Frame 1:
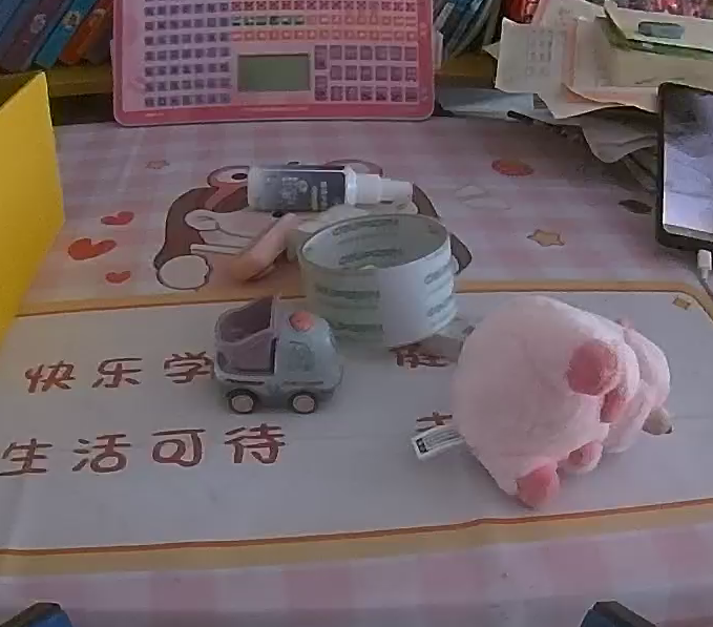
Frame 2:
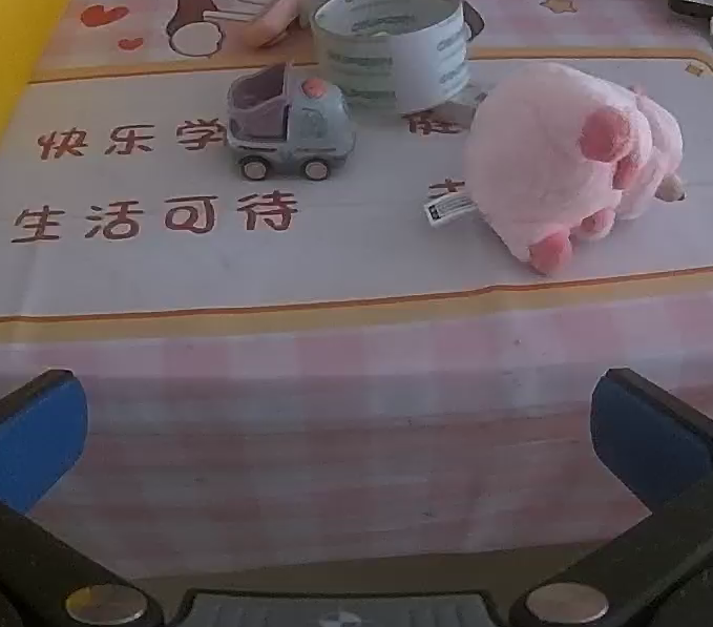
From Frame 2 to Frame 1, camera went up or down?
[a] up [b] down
[a] up
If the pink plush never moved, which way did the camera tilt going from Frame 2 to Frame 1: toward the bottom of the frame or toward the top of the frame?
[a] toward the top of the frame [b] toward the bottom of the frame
[a] toward the top of the frame
